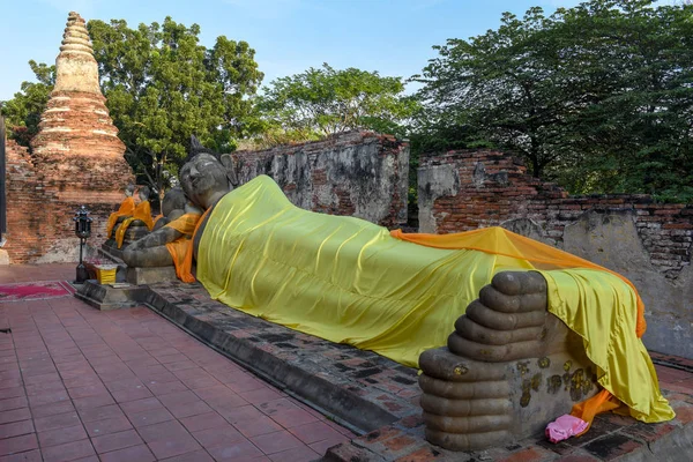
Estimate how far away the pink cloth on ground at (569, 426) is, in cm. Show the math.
Edges: (545, 436), (587, 422)
Actual size ~ 20.6 cm
Apparent size = sqrt((587 - 545)**2 + (436 - 422)**2) = 44 px
Focal length ~ 540 px
Depth = focal length * actual size / apparent size = 540 * 20.6 / 44 = 252.8 cm
